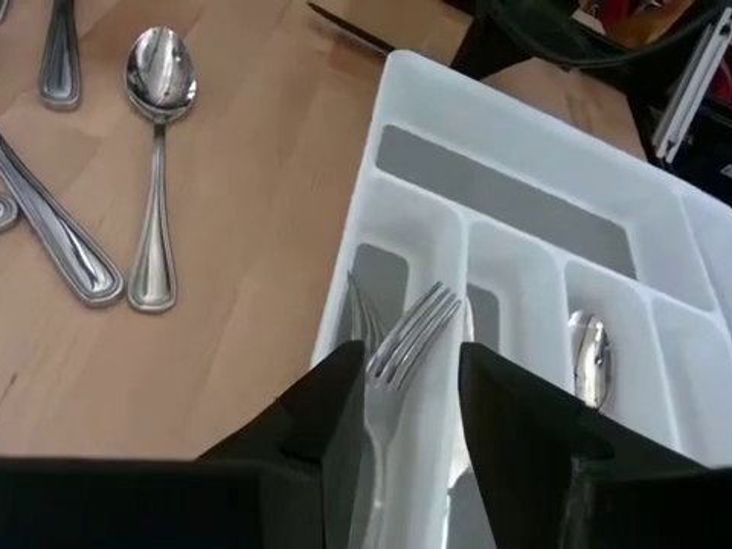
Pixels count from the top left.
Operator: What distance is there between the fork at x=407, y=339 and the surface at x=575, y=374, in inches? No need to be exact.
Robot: It's about 4 inches.
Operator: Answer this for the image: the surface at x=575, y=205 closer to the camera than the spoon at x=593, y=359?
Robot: nope
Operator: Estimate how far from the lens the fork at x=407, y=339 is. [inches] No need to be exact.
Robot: That's 9 inches.
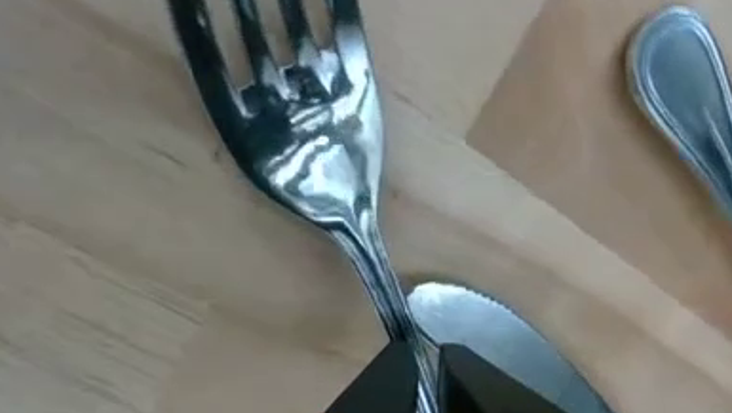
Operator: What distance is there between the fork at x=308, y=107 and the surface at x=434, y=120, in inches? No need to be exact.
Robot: It's about 1 inch.
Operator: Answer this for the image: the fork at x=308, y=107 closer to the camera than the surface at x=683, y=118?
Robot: yep
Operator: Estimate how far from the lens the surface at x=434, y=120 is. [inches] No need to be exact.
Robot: That's 4 inches.
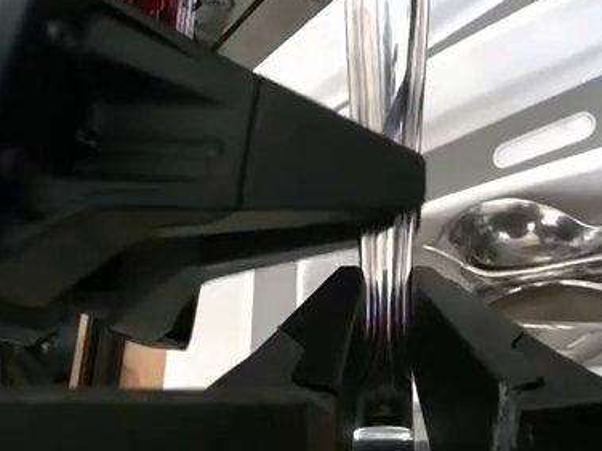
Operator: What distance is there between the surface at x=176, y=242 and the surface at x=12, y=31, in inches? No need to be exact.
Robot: It's about 2 inches.
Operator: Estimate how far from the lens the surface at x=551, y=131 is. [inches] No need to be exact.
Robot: That's 8 inches.
